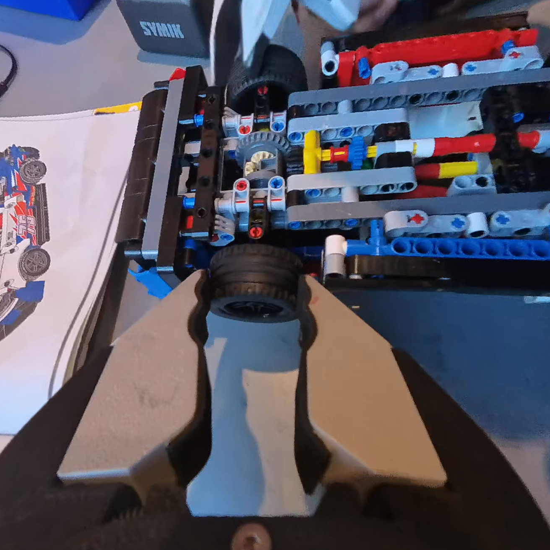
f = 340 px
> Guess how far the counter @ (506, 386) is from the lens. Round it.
0.17 m.
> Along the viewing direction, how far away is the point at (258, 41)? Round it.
0.16 m.
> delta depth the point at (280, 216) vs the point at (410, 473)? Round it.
0.09 m.
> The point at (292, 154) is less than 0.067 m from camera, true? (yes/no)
No.
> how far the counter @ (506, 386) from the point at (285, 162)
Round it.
0.16 m.
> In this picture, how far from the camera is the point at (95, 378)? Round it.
0.08 m.
